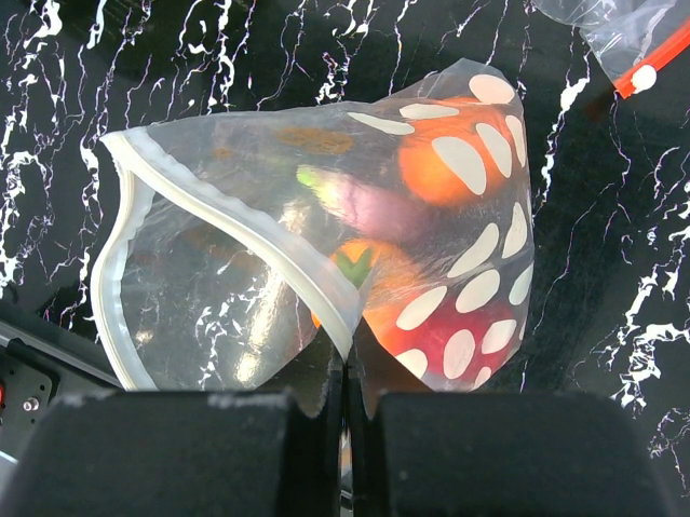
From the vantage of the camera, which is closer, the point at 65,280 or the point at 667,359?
the point at 667,359

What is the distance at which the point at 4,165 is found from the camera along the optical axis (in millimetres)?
437

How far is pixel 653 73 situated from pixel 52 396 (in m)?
0.601

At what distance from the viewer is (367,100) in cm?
35.4

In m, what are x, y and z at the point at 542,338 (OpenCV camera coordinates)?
(0.160, 0.065, 0.337)

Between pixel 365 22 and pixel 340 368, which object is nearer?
pixel 340 368

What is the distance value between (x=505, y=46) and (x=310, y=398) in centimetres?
34.6

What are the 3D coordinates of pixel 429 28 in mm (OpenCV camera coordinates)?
(68, -186, 341)

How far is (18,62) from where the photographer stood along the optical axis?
16.70 inches

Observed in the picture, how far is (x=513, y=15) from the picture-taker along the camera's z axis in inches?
12.86

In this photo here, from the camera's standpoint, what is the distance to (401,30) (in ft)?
1.133

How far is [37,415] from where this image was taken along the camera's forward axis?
0.442 meters

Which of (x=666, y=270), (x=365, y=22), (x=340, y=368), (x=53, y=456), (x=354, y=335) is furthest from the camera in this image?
(x=365, y=22)

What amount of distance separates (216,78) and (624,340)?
1.340ft

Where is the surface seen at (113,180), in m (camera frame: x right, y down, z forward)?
(-0.224, -0.075, 0.411)

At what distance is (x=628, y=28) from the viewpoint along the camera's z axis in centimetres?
28.4

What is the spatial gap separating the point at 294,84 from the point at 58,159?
0.254 meters

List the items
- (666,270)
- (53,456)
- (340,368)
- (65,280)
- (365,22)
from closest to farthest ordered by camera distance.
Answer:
(53,456)
(340,368)
(666,270)
(365,22)
(65,280)

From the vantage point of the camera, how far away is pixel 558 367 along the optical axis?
336 millimetres

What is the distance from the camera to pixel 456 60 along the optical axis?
336 millimetres

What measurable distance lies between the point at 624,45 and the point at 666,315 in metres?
0.200

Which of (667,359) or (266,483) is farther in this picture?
(667,359)

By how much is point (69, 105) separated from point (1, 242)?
0.164 m
